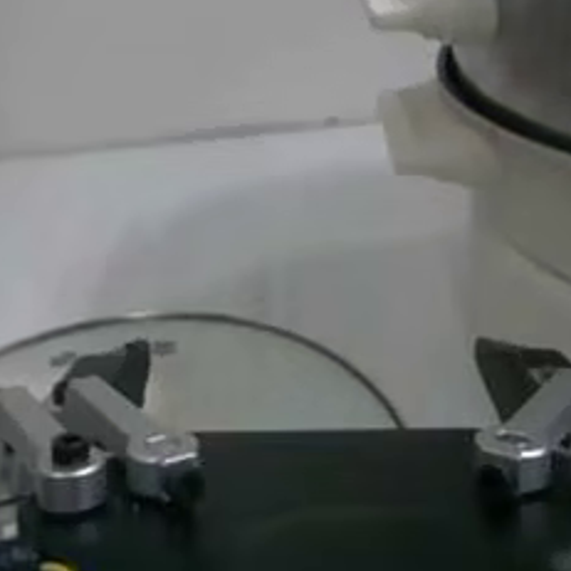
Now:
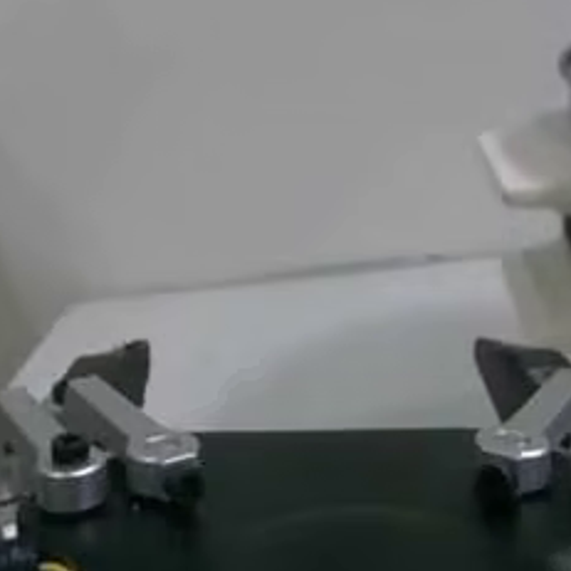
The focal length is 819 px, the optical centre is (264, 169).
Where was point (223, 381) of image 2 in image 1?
[118, 234]
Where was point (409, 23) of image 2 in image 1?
out of view
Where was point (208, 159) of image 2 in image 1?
[107, 18]
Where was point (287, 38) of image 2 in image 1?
out of view
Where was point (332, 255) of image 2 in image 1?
[232, 119]
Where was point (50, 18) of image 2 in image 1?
out of view
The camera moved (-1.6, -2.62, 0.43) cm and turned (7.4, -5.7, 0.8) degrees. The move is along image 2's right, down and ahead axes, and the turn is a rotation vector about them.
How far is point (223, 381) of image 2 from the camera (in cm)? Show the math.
Match in image 1: (118, 234)
Lens distortion: small
Without the rotation = (118, 234) rotated by (-7.4, 5.7, -0.8) degrees = (201, 342)
Disparity in y = 342 - 381 = -39 px
Pixels from centre = 342 - 169 = 173 px
Depth = (focal length * move down - pixels from centre * move ahead) / disparity = (819 * (-2.62) - 173 * 0.43) / (-39) = (-2145.78 - 74.39) / (-39) = -2220.17 / (-39) = 56.9 cm
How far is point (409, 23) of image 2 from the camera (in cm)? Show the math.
Match in image 1: out of view, so can't triangulate
Estimated depth: about 64.9 cm
